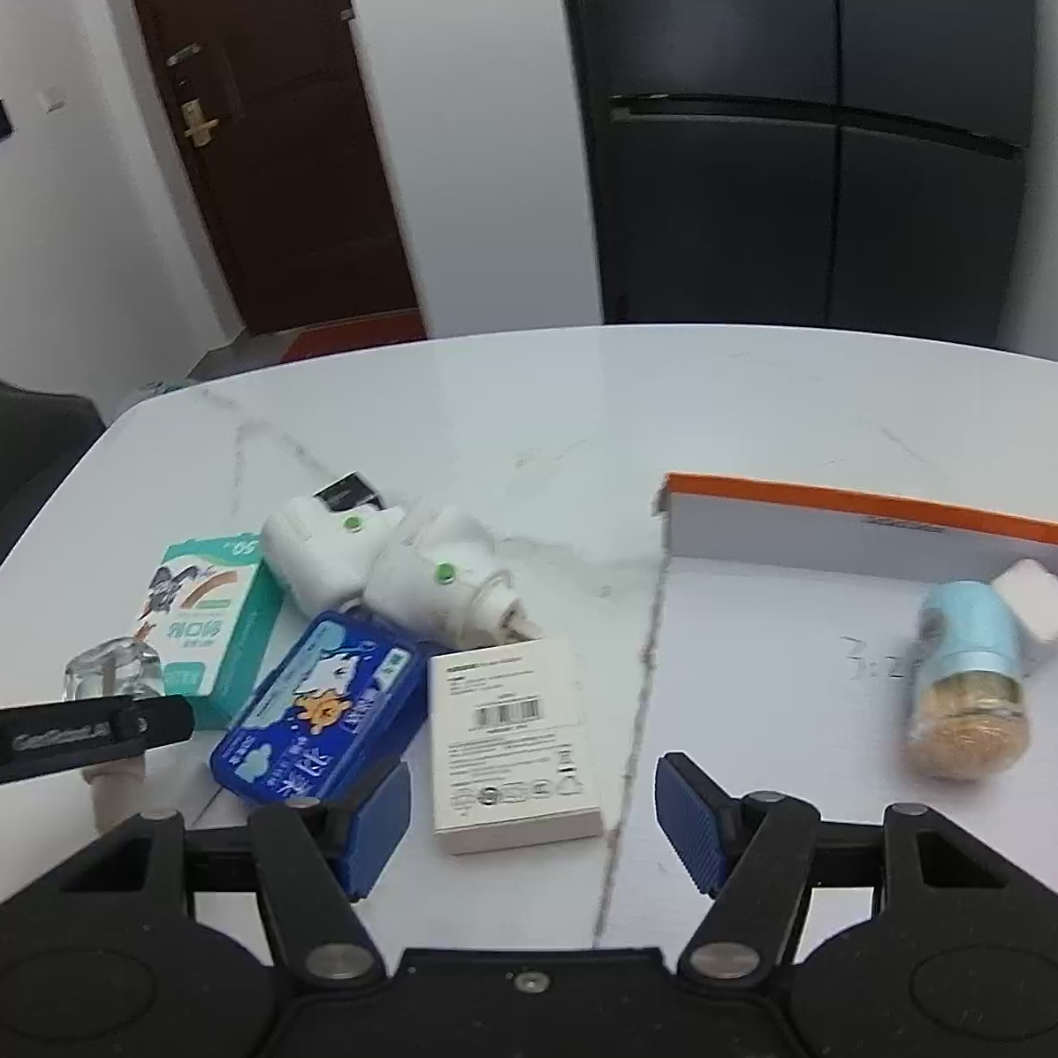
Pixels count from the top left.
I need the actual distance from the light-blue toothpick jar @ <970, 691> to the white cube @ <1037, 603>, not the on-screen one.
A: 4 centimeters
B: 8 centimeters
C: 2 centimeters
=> B
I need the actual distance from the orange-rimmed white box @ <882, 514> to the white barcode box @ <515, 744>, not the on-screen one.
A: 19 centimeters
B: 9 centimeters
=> A
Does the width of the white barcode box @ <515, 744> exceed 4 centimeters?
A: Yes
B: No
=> A
